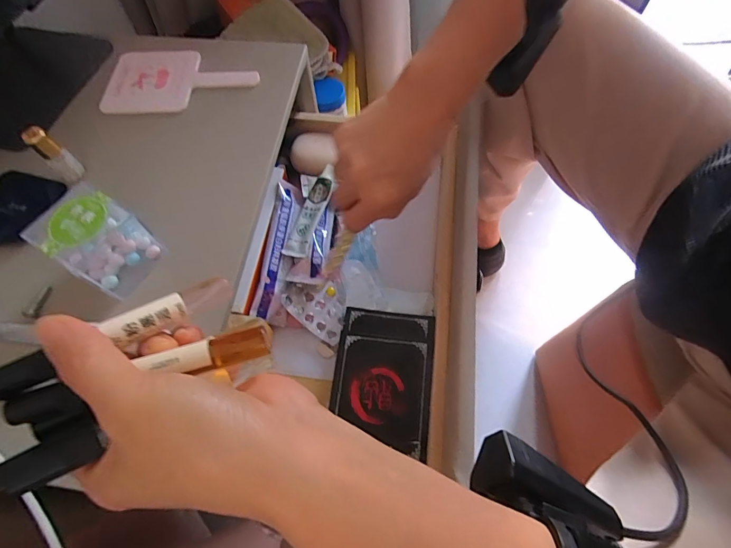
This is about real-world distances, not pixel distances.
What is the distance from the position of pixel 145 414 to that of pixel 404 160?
0.718 ft

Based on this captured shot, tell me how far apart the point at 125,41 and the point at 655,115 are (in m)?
0.553

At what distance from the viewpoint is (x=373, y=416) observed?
0.341 m

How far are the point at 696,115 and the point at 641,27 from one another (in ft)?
0.304

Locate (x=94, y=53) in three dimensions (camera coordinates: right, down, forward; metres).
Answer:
(-0.307, -0.250, 0.438)

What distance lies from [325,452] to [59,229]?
25.2 centimetres

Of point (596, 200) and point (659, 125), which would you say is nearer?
point (659, 125)

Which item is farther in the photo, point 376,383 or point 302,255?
point 302,255

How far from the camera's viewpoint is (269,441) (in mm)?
135

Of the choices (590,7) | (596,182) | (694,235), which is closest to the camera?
(694,235)

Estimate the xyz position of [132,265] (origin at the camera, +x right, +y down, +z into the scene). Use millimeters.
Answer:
(-187, -7, 312)

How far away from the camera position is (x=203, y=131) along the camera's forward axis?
428mm

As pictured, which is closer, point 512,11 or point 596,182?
point 512,11

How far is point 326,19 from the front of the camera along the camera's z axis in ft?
2.115

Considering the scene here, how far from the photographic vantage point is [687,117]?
351 mm

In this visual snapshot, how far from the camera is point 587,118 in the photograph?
15.30 inches

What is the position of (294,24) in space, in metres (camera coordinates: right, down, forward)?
(-0.111, -0.391, 0.606)

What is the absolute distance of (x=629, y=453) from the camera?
0.312m

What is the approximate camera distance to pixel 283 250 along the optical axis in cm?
41.1

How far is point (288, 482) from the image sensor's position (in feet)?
0.422

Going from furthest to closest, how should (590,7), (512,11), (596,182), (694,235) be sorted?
(596,182) → (590,7) → (694,235) → (512,11)

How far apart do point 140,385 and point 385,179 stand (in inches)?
7.74

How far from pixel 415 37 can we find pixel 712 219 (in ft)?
2.629
